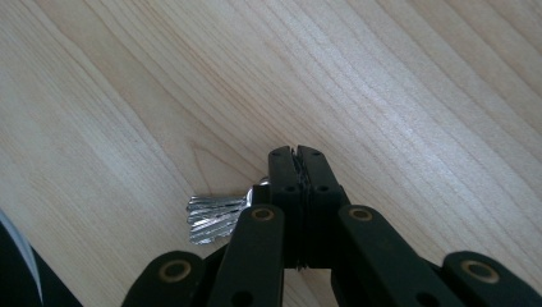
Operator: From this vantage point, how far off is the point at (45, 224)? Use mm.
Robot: 141 mm
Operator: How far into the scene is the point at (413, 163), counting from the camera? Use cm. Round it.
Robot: 12 cm
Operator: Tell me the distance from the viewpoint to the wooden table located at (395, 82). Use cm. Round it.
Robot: 12 cm
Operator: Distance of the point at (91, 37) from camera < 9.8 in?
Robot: yes
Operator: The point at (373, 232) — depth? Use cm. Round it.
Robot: 6 cm
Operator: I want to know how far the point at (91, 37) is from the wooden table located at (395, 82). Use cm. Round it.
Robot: 14 cm
